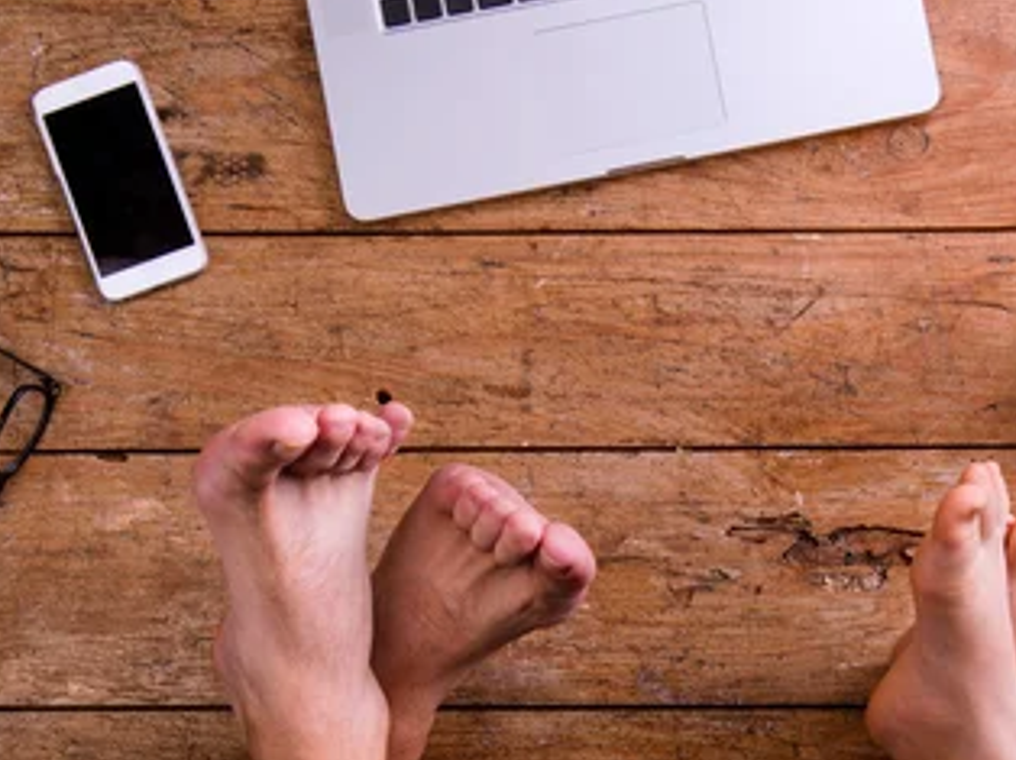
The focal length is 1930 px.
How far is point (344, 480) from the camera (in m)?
1.102
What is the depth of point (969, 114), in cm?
117.7
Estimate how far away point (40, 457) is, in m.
1.168
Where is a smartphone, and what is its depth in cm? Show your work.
Pixel: (121, 179)
Edges: (82, 76), (156, 286)
Span in the image = √((156 - 82)² + (286 - 76)²) = 223 px
Physical span ≈ 13.5 cm
Distance from the camera = focal length · physical span / span in the image = 1930 · 13.5 / 223 = 116.8 cm
